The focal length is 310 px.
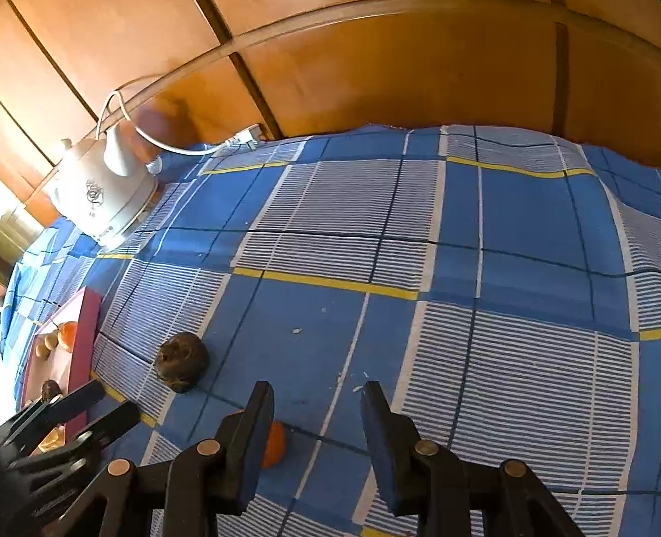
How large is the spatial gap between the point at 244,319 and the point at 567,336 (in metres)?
0.243

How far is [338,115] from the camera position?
0.371 m

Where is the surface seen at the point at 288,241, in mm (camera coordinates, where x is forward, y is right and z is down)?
(272, -37, -25)

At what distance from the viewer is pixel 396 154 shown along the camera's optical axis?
0.301 meters

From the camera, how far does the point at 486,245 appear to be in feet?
0.693

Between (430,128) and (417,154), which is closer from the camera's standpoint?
(417,154)

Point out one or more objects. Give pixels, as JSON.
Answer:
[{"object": "orange", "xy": [276, 443]}]

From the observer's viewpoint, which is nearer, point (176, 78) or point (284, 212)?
point (284, 212)

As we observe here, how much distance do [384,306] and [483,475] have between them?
0.149 m

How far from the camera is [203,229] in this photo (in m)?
0.325

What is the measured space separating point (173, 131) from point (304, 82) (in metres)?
0.269

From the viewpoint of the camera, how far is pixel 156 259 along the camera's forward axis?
1.059ft

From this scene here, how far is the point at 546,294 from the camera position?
175 millimetres

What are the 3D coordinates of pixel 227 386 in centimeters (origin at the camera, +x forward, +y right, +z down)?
(20.5, -7.7, 8.6)

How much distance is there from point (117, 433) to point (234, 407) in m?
0.087

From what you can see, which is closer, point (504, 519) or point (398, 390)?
point (504, 519)

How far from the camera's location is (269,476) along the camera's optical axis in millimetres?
157

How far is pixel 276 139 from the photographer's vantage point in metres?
0.432
